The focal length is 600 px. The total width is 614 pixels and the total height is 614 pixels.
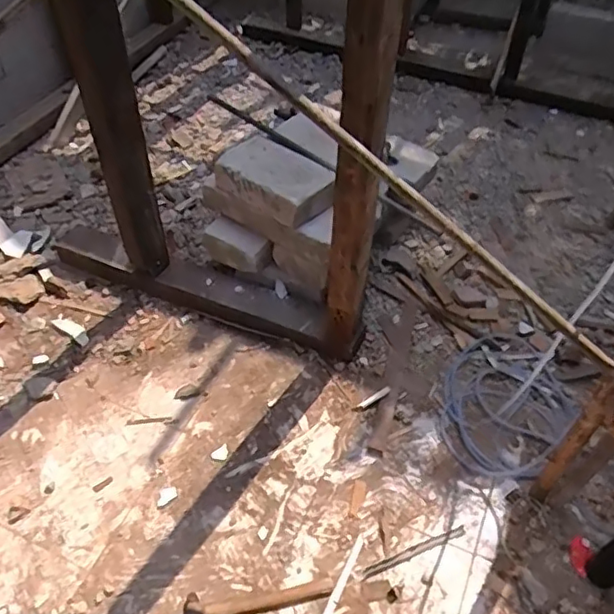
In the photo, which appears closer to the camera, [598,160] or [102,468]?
[102,468]

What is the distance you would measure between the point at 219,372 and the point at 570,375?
0.99m

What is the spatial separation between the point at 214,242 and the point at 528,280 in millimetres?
1014

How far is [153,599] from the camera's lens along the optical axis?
1294 millimetres

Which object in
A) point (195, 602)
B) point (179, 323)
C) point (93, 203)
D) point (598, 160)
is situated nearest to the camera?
point (195, 602)

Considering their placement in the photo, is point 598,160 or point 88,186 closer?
point 88,186

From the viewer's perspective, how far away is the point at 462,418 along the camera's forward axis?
1587 mm

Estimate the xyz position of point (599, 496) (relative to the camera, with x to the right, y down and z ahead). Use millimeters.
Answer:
(701, 454, 1433)

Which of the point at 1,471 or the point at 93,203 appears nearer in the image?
the point at 1,471

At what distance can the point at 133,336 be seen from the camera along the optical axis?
174.3 cm

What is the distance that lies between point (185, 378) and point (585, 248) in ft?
4.70

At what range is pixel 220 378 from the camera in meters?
1.67

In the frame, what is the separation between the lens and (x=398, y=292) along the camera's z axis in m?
1.91

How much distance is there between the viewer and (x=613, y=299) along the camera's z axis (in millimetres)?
1877

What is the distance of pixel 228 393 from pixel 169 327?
0.940ft

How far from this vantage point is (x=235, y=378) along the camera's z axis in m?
1.67

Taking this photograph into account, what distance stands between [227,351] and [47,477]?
56.3 cm

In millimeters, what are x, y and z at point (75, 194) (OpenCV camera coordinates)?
(-824, -401, 2130)

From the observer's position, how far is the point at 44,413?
5.194 feet

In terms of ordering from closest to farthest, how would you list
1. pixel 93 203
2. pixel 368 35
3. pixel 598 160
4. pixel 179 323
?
pixel 368 35 < pixel 179 323 < pixel 93 203 < pixel 598 160

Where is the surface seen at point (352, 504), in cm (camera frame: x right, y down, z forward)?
(10.8, 47.1, 142.6)

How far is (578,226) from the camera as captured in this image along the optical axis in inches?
83.59

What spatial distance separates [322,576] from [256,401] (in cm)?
48.5
